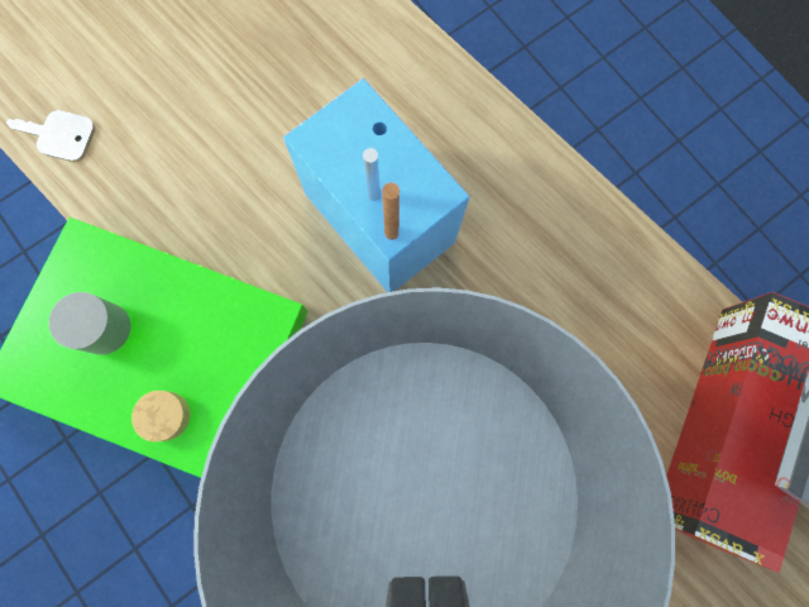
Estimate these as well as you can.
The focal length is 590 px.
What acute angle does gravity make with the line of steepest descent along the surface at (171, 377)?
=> Around 90 degrees
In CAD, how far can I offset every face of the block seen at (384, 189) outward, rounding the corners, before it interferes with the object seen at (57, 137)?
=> Around 5 inches
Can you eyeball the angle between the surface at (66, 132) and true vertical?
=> Around 90 degrees
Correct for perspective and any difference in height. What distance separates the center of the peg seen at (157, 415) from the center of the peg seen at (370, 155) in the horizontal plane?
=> Around 5 inches
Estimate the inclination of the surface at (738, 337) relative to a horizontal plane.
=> Around 90 degrees
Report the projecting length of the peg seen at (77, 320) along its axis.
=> Around 1 inch
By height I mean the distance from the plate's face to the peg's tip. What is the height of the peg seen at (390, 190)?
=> Around 2 inches
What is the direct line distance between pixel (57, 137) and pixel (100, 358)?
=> Around 5 inches
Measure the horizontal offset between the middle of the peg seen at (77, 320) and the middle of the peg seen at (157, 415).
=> Around 2 inches
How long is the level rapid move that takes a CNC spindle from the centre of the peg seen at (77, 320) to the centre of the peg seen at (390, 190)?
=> Around 5 inches
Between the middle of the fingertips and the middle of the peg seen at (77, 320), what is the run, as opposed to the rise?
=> Around 7 inches
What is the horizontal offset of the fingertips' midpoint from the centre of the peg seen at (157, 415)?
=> Around 5 inches
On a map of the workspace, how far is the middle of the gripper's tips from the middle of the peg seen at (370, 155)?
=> Around 5 inches
